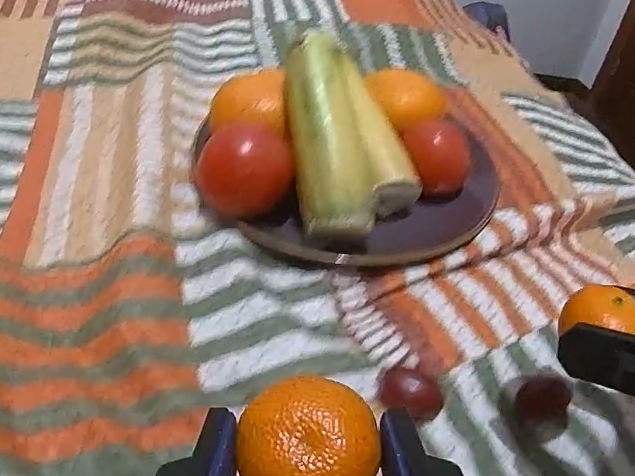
* **lens-to-dark plate at (433, 228) distance (mm):** 257
* **lens-to-green corn at (333, 165) distance (mm):** 224
* **lens-to-red tomato at (243, 172) distance (mm):** 225
* **lens-to-cloth at (1, 312) distance (mm):** 195
